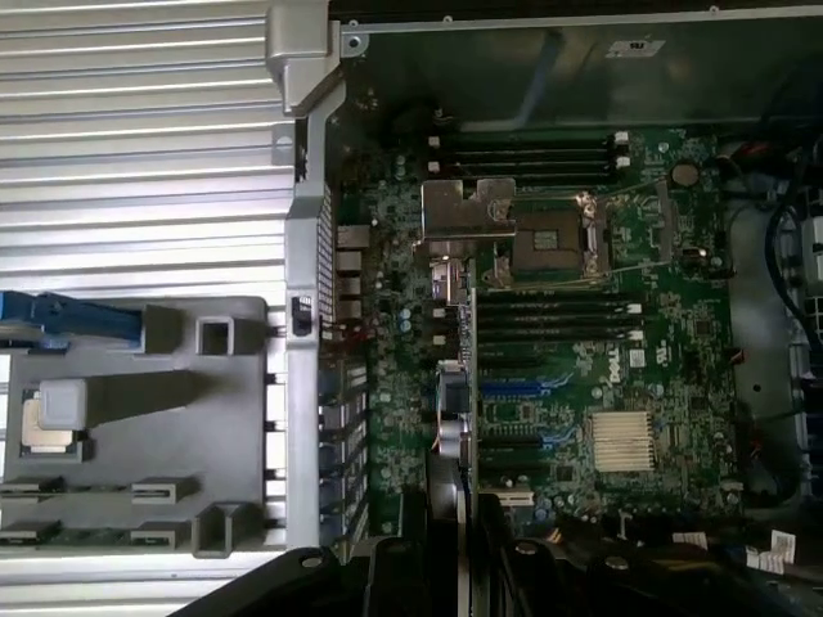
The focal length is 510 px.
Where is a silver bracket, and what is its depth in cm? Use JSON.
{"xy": [301, 35], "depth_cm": 26.7}
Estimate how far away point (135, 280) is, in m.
0.438
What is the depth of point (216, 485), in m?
0.415
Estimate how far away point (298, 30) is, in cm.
26.7
